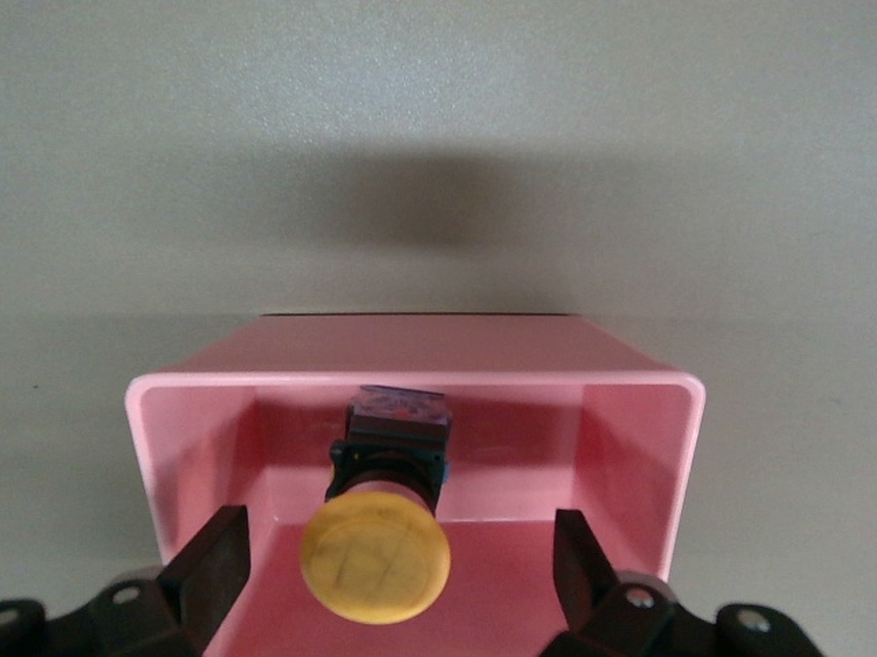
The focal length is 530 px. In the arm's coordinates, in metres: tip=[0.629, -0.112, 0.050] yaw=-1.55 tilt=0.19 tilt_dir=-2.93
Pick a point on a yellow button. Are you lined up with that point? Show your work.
Yellow button: pixel (377, 553)
Where the gripper would land: (407, 523)
Offset right in the image: about -0.007 m
Offset up in the image: about 0.015 m (measured in the arm's xy plane; from this camera angle, the point appears below the landing spot)
Image right, in the arm's axes = (cos(yaw), sin(yaw)) = (cos(-1.55), sin(-1.55)) = (0.021, -1.000)
Image up, in the arm's axes = (-sin(yaw), cos(yaw)) = (1.000, 0.021)
Move = offset right * image right + offset up * image up = -0.007 * (0.021, -1.000) + 0.015 * (1.000, 0.021) = (0.015, 0.007) m
Goal = tip + move = (0.629, -0.112) + (0.015, 0.007) = (0.644, -0.105) m
Length of the move = sqrt(0.015^2 + 0.007^2) = 0.017 m
Lined up (within 0.02 m)? 0.017 < 0.02, so yes
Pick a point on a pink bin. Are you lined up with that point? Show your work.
Pink bin: pixel (411, 363)
Where the gripper would land: (407, 523)
Offset right in the image: about 0.003 m
Offset up in the image: about 0.056 m
Image right, in the arm's axes = (cos(yaw), sin(yaw)) = (cos(-1.55), sin(-1.55)) = (0.021, -1.000)
Image up, in the arm's axes = (-sin(yaw), cos(yaw)) = (1.000, 0.021)
Move = offset right * image right + offset up * image up = 0.003 * (0.021, -1.000) + 0.056 * (1.000, 0.021) = (0.056, -0.002) m
Goal = tip + move = (0.629, -0.112) + (0.056, -0.002) = (0.685, -0.114) m
Length of the move = sqrt(0.056^2 + (-0.002)^2) = 0.056 m
Lined up (within 0.02 m)? 0.056 >= 0.02, so no
